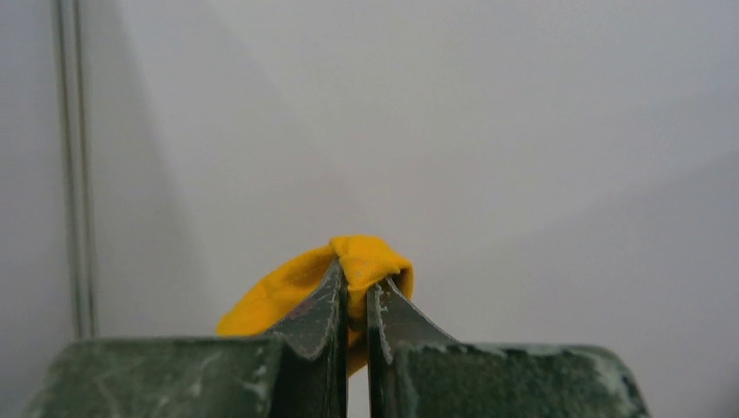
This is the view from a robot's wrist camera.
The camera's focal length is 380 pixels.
range to the surface at column 518, row 164	55.6 cm.
lens-to-surface at column 627, row 365 distance	62.3 cm.
3D distance between the surface at column 518, row 164 and the surface at column 153, row 146	60.4 cm.
